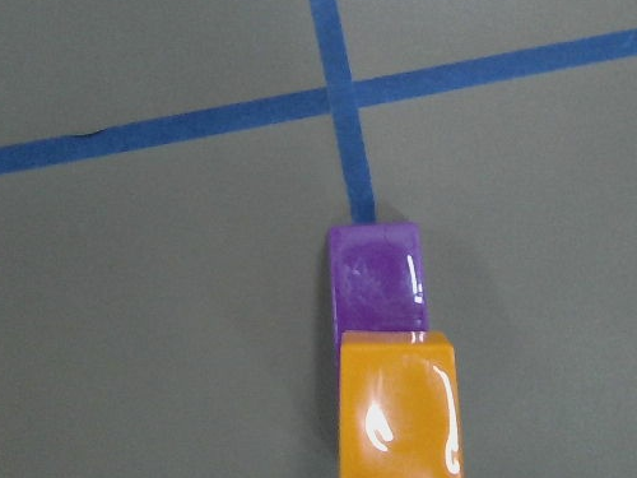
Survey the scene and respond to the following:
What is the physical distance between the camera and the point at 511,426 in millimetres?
225

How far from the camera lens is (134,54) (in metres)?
0.221

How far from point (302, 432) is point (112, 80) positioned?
0.494ft

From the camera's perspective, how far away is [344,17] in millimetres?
216

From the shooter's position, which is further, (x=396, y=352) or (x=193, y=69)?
(x=193, y=69)

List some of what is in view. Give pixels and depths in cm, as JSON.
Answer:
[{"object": "orange trapezoid", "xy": [400, 420], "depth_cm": 15.8}, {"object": "purple block", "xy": [377, 277], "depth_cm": 19.9}]

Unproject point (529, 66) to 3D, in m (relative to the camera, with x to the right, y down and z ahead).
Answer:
(0.079, -0.065, 0.215)

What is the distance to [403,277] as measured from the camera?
199mm

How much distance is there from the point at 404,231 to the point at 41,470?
166 mm

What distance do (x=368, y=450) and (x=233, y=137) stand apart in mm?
122

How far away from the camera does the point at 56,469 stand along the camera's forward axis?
0.234 m

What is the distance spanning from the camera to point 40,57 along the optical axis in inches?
8.75

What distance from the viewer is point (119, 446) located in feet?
0.762

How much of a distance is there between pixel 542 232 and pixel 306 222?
8.9cm

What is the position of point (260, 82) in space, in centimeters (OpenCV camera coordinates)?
(-2.2, -5.9, 22.0)

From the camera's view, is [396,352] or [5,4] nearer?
[396,352]

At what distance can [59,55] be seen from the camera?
222 mm
